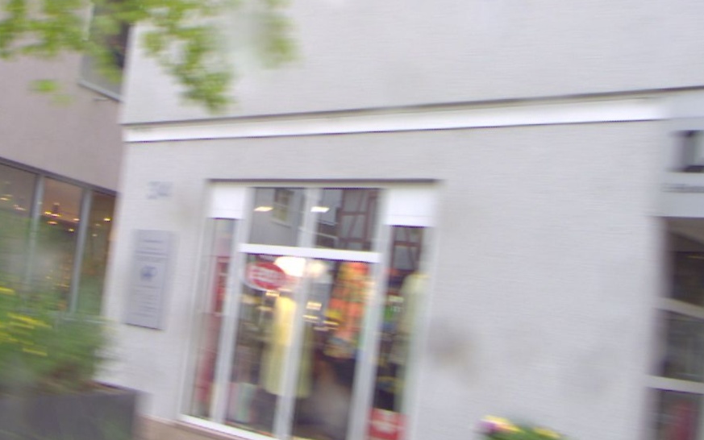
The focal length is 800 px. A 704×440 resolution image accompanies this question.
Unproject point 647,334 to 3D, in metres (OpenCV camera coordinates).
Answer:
(1.77, 0.69, 5.17)

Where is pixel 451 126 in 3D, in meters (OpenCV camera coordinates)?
(0.69, -0.65, 6.05)

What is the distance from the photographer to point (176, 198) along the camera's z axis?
24.4 ft

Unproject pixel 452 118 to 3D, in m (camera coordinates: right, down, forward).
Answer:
(0.70, -0.70, 6.05)

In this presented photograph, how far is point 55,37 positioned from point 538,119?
3498mm

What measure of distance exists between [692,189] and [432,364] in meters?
1.96

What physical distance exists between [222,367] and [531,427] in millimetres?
2848

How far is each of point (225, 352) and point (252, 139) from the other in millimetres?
1831

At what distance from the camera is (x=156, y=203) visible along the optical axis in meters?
7.57

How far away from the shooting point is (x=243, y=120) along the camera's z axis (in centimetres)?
706

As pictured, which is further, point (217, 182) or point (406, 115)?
point (217, 182)

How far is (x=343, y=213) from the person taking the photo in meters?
10.9

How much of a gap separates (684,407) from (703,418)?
27cm

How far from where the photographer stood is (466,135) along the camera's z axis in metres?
6.00

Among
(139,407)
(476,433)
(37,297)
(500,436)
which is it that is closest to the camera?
(37,297)

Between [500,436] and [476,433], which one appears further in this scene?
[476,433]

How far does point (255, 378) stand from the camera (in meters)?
8.72

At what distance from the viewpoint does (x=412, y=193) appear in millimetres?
6210

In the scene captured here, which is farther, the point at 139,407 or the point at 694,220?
the point at 139,407

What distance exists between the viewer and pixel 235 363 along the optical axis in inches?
308

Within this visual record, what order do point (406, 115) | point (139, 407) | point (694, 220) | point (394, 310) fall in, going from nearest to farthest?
point (694, 220)
point (406, 115)
point (394, 310)
point (139, 407)

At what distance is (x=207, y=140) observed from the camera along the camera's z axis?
7.36m

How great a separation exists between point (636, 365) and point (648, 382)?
0.18 m
